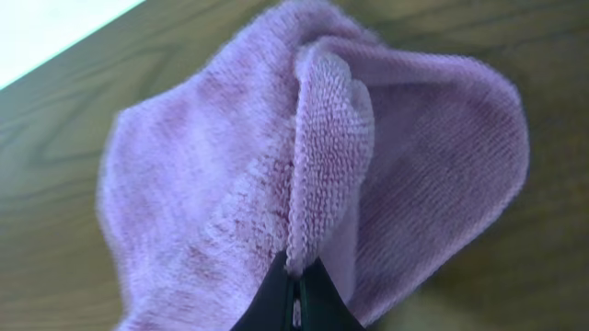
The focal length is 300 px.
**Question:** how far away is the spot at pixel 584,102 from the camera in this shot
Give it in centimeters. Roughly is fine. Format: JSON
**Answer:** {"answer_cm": 10}

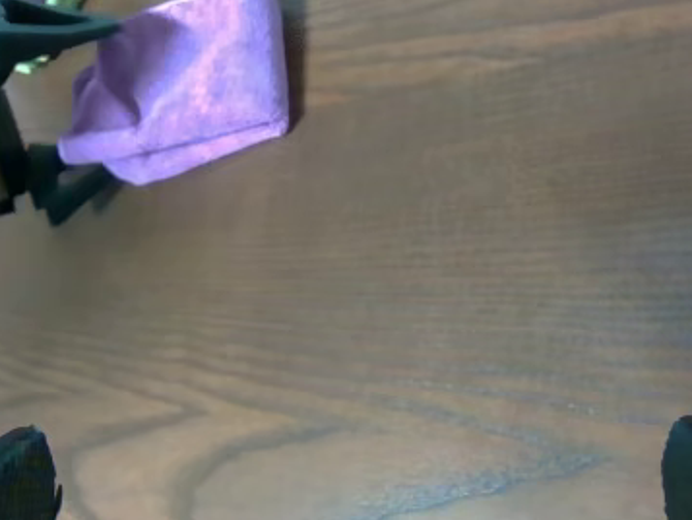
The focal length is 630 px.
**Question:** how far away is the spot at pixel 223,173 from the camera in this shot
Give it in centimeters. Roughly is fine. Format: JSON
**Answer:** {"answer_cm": 38}

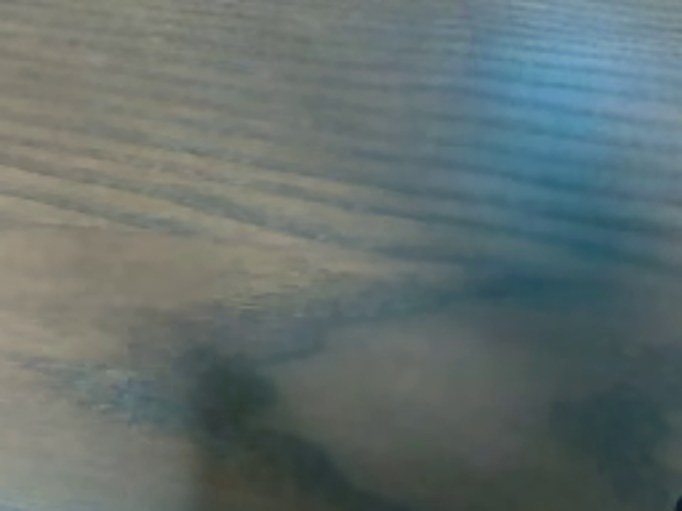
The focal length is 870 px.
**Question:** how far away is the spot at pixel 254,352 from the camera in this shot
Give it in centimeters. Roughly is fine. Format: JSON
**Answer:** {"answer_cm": 20}

